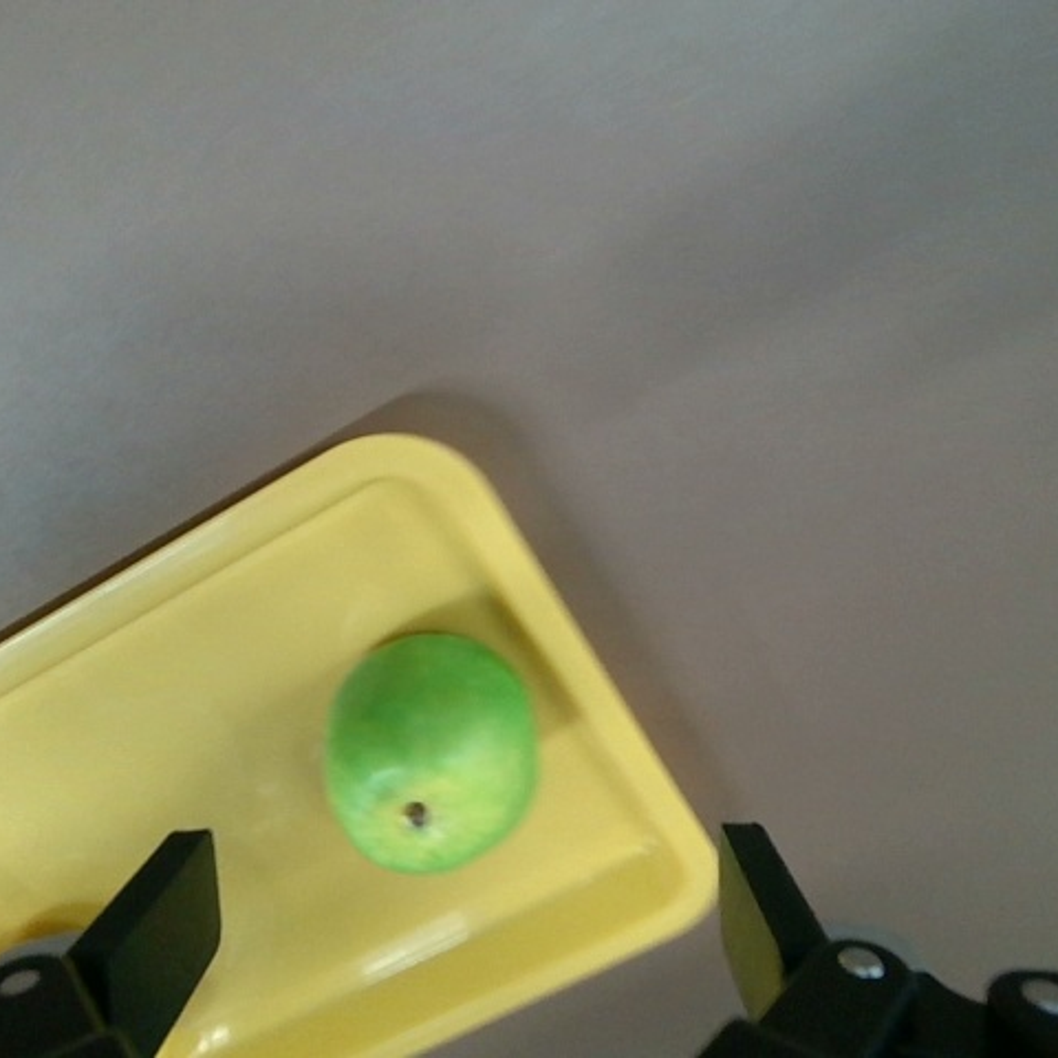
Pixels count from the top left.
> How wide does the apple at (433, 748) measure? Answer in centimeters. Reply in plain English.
To fit around the apple at (433, 748), the fingers should spread 7.2 centimeters.
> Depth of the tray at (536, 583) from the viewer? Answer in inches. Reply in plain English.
The tray at (536, 583) appears at a camera distance of 11.6 inches.
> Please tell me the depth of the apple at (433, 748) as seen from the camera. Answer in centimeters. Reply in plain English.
The distance between the lens and the apple at (433, 748) is 27.9 centimeters.
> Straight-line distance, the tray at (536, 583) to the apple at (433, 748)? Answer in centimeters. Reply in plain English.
In the real scene, the tray at (536, 583) and the apple at (433, 748) are separated by 6.5 centimeters, point to point.
